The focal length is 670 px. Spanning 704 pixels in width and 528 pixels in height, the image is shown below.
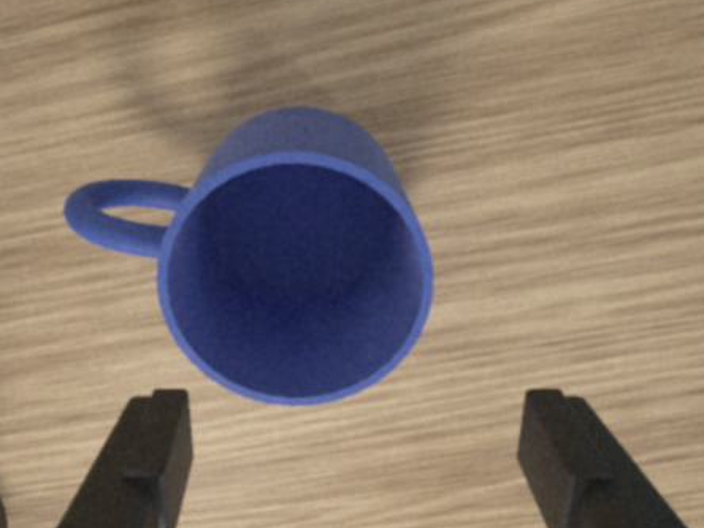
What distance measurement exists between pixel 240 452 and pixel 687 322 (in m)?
0.198

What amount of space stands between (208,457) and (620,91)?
0.227 meters

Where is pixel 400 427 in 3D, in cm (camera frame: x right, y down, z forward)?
(2.1, 7.2, 30.2)

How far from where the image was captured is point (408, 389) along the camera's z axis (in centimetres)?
29.5

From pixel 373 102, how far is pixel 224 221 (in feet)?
0.236

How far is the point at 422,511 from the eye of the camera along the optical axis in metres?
0.320

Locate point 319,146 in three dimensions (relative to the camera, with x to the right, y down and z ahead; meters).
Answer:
(-0.009, -0.032, 0.185)

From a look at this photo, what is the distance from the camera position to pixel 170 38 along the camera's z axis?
23.5 centimetres

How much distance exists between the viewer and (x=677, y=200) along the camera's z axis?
10.59 inches

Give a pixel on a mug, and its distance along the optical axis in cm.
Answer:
[279,257], 26.4 cm

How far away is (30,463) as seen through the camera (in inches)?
11.79

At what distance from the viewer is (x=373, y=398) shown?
0.969 ft

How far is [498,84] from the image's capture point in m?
0.248

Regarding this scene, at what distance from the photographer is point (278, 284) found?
0.880 ft
